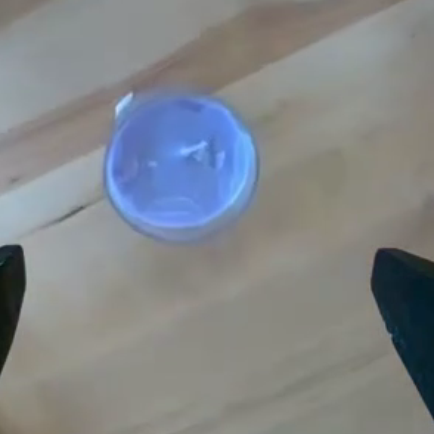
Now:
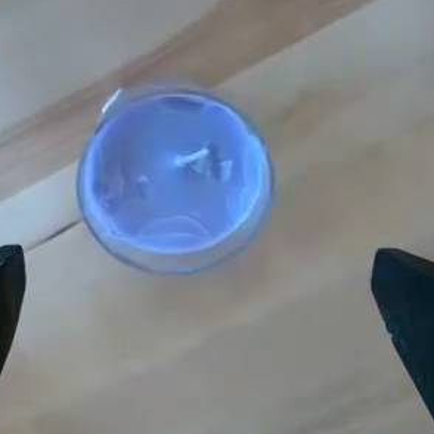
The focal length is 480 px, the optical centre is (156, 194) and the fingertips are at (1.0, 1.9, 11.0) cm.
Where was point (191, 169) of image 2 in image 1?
[192, 157]
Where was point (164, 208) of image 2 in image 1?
[169, 190]
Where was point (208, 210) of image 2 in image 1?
[204, 192]
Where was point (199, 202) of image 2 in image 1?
[197, 185]
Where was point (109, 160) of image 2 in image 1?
[128, 150]
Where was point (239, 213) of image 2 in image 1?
[229, 195]
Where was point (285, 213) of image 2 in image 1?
[268, 200]
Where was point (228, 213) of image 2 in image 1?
[220, 195]
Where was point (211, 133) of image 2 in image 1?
[209, 129]
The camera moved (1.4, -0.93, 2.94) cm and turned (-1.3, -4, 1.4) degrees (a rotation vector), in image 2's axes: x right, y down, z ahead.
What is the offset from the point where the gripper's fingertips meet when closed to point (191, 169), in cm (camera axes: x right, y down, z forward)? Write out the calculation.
Same point in image 1: (192, 157)
Lens distortion: small
Corrected for the turn = (192, 157) rotated by (1.3, 4, -1.4) degrees = (225, 144)
Parallax in x = 225 − 191 = 34 px
Pixels from centre = 225 − 156 = 69 px
Depth = (focal length × move right − pixels from centre × move ahead) ÷ parallax = (480 × 1.4 − 69 × 2.94) ÷ 34 = (672 − 202.86) ÷ 34 = 469.14 ÷ 34 = 13.8 cm
Right of the camera = (x − centre x) × depth ÷ focal length = (191 − 156) × 13.8 ÷ 480 = 1.0 cm
Down from the camera = (y − centre y) × depth ÷ focal length = (169 − 194) × 13.8 ÷ 480 = -0.7 cm
From the fingertips = (right, down, depth) − fingertips = (1.0, -0.7, 13.8) − (1.0, 1.9, 11.0) = (0.0, -2.6, 2.8) cm
Between the fingers? no
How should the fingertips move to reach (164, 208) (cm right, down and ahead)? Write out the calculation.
Same point in image 1: (169, 190)
Lens distortion: small
Corrected for the turn = (169, 190) rotated by (1.3, 4, -1.4) degrees = (202, 178)
Parallax in x = 202 − 164 = 38 px
Pixels from centre = 202 − 156 = 46 px
Depth = (focal length × move right − pixels from centre × move ahead) ÷ parallax = (480 × 1.4 − 46 × 2.94) ÷ 38 = (672 − 135.24) ÷ 38 = 536.76 ÷ 38 = 14.1 cm
Right of the camera = (x − centre x) × depth ÷ focal length = (164 − 156) × 14.1 ÷ 480 = 0.2 cm
Down from the camera = (y − centre y) × depth ÷ focal length = (208 − 194) × 14.1 ÷ 480 = 0.4 cm
From the fingertips = (right, down, depth) − fingertips = (0.2, 0.4, 14.1) − (1.0, 1.9, 11.0) = (-0.8, -1.5, 3.1) cm
Between the fingers? no
